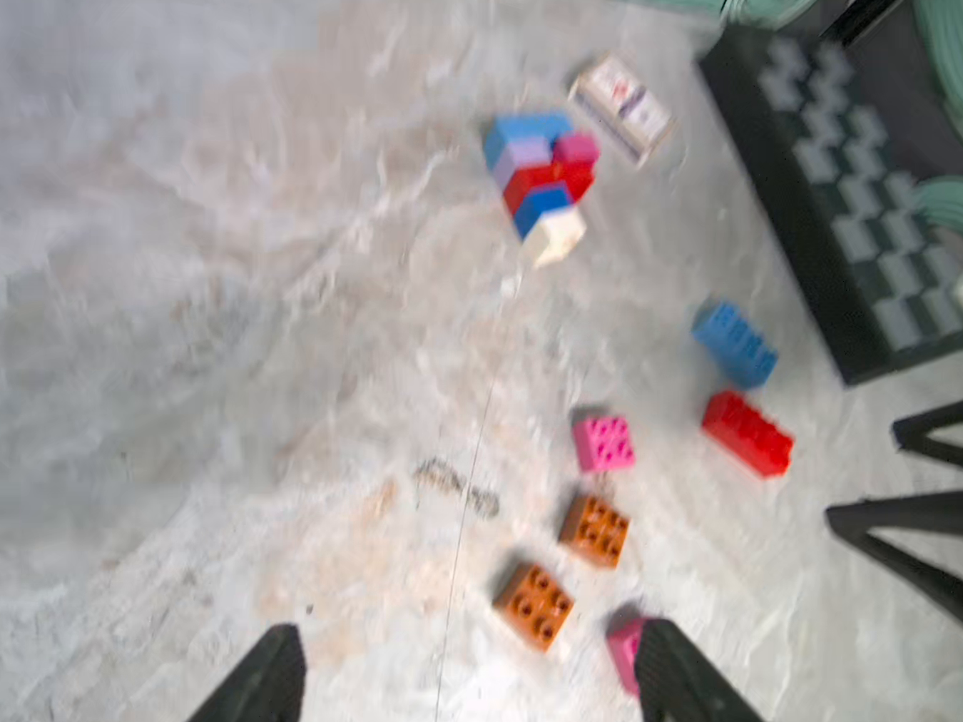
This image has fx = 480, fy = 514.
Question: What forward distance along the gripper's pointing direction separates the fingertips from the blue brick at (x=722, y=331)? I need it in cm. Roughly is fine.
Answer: 29 centimeters more.

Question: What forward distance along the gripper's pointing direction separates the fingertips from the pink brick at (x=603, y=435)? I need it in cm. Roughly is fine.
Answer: 20 centimeters more.

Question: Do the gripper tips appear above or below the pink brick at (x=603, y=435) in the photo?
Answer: The gripper tips appear below the pink brick at (x=603, y=435) in the photo.

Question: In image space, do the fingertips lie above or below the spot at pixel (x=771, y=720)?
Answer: In the image, the fingertips are above the spot at pixel (x=771, y=720).

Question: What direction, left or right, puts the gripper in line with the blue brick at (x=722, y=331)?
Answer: Right, as far as I can tell.

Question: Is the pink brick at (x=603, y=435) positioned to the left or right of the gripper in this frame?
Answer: I'd say right.

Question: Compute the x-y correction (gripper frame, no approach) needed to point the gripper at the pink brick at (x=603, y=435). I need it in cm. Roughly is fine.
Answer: Move the gripper 9 centimeters right and 9 centimeters down.

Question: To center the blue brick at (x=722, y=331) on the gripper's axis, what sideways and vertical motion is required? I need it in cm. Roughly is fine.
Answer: Aligning the claw with the blue brick at (x=722, y=331) in the end effector's frame takes 20 centimeters right and 6 centimeters down.

